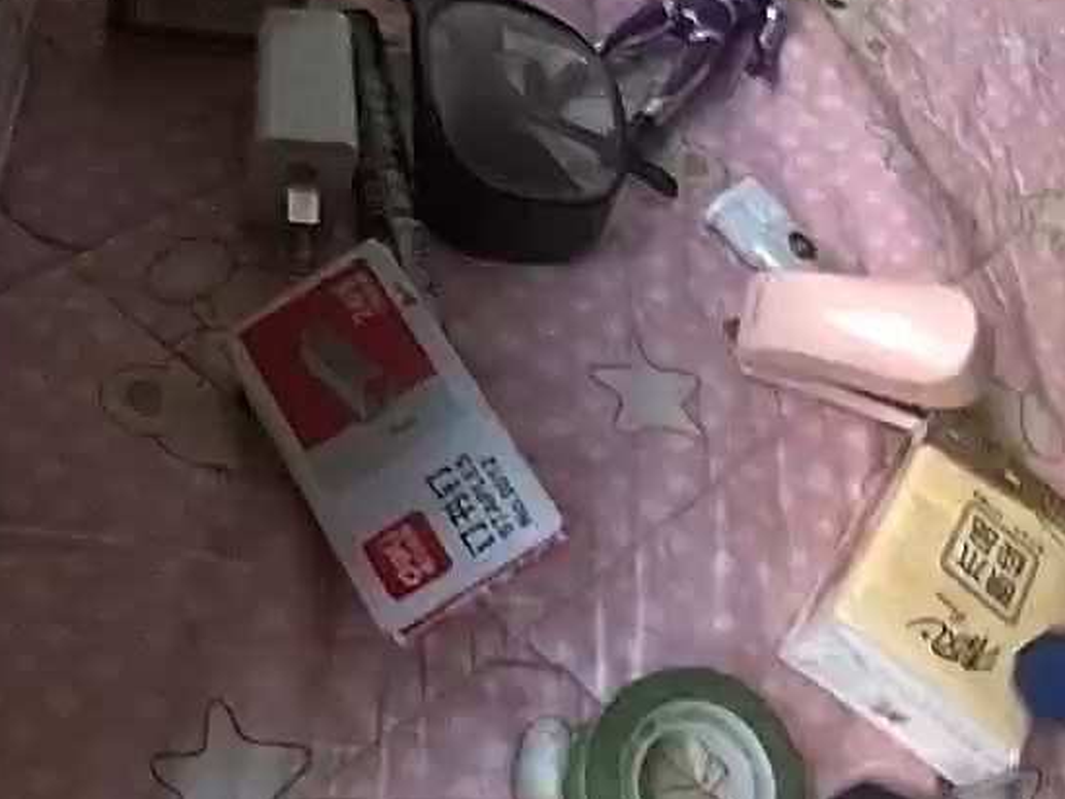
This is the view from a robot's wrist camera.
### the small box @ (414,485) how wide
3.7 cm

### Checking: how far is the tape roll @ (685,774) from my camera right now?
23.4 cm

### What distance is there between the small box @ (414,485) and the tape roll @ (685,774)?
7.9 cm

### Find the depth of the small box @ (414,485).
21.6 cm

